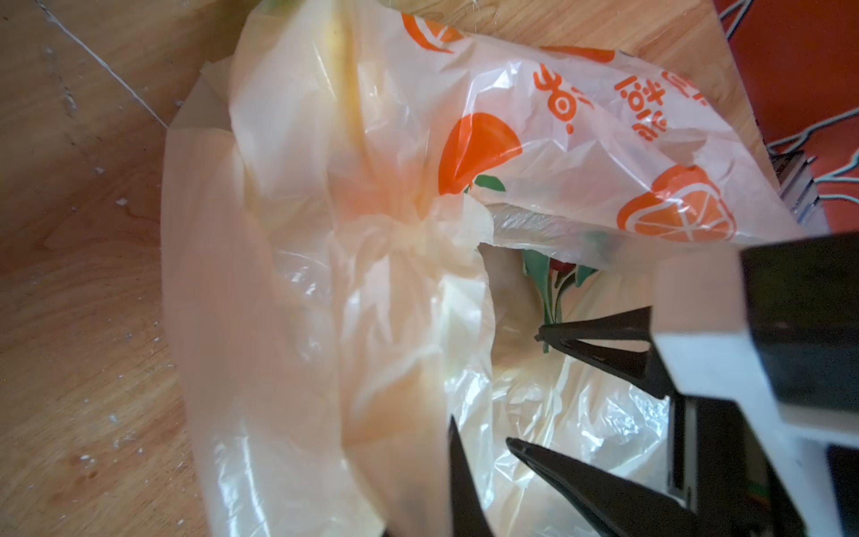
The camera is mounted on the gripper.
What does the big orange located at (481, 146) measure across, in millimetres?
Looks like 21 millimetres.
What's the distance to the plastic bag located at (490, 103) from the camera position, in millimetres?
The depth is 129 millimetres.
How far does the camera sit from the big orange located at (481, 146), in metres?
Looks like 0.126 metres.
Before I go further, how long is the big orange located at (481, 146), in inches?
Estimated 1.4 inches.
